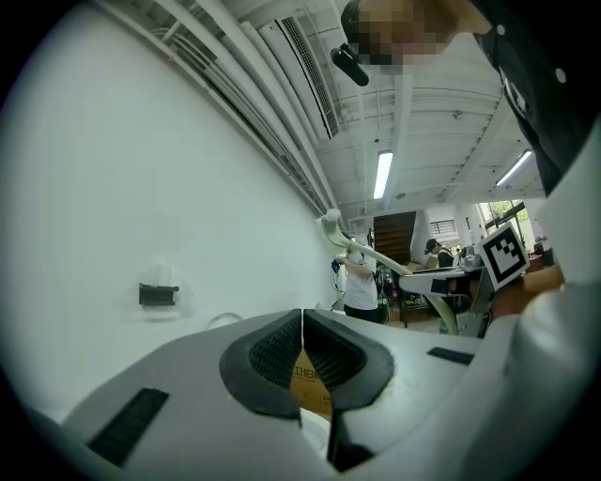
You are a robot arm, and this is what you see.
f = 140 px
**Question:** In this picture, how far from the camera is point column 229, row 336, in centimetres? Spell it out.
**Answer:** Six centimetres

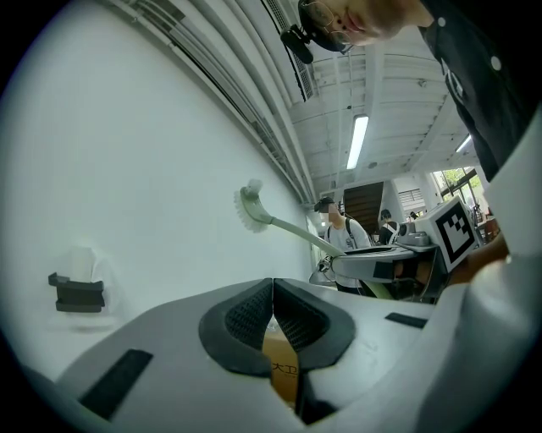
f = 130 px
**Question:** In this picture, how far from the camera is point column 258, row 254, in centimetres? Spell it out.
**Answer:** One hundred twenty-three centimetres

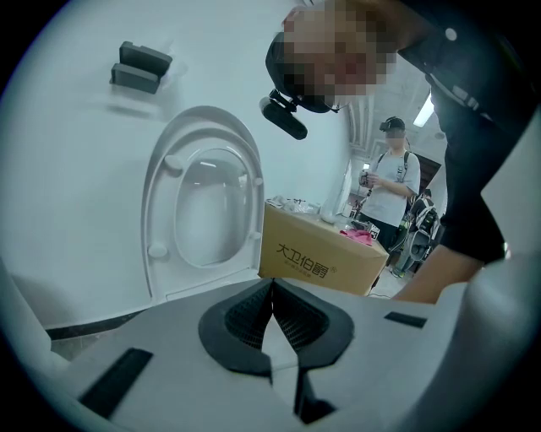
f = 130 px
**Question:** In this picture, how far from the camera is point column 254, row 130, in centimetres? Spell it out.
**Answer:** Sixty-two centimetres

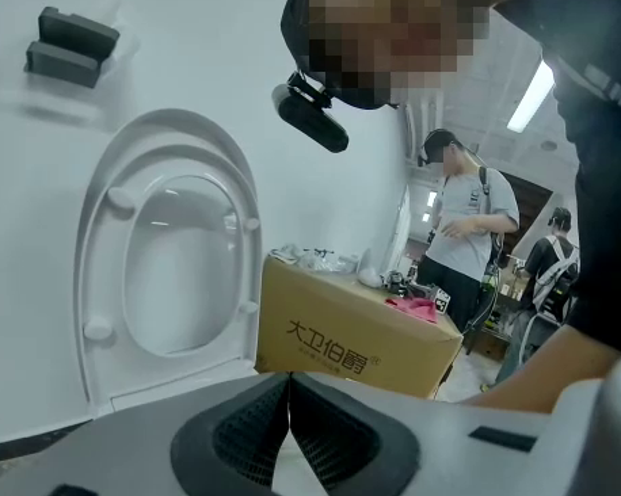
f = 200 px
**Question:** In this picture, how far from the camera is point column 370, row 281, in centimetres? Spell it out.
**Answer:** One hundred sixteen centimetres

